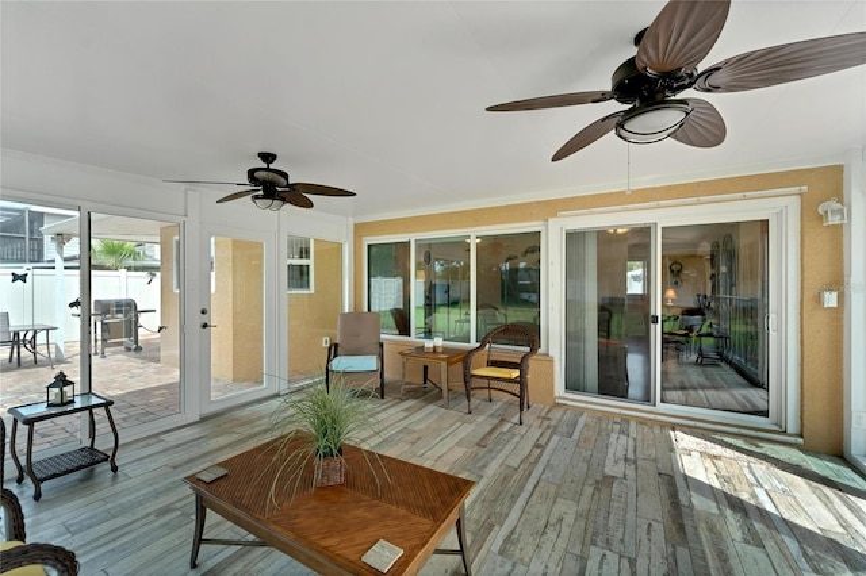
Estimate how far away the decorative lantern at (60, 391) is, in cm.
263.5
